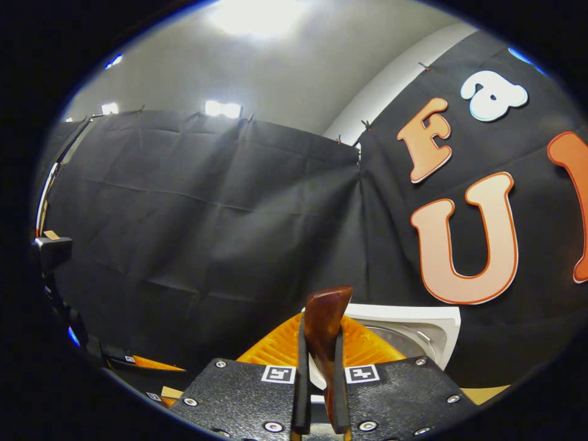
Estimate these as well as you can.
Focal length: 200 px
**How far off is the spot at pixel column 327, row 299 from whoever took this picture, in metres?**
Estimated at 0.093 m.

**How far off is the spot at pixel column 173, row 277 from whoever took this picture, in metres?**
Estimated at 0.557 m.

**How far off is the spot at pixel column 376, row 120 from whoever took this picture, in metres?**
Estimated at 0.896 m.

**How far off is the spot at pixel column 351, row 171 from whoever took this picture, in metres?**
Estimated at 1.002 m.

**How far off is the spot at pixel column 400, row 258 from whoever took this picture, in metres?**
Estimated at 0.585 m.

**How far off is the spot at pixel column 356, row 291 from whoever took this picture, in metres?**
Estimated at 0.649 m.

